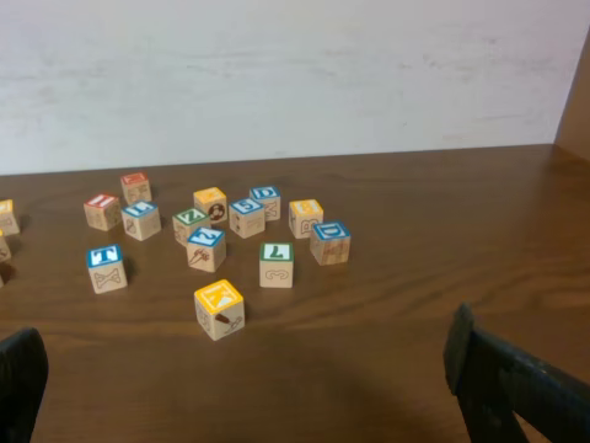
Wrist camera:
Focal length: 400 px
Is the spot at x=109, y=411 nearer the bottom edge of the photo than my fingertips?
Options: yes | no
yes
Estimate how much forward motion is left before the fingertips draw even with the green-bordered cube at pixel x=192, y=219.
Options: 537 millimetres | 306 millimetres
306 millimetres
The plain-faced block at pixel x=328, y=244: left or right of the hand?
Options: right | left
right
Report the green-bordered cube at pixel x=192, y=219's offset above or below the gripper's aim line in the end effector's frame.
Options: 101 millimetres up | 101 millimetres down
101 millimetres down
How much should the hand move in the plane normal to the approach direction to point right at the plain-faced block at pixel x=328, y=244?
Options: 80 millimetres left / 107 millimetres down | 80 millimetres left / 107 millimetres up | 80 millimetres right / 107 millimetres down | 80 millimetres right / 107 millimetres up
80 millimetres right / 107 millimetres down
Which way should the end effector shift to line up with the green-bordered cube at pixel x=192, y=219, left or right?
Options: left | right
left
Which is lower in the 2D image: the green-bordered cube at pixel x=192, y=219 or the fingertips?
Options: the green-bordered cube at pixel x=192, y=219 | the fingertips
the fingertips
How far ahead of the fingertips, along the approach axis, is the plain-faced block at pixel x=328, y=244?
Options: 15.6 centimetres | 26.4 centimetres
26.4 centimetres
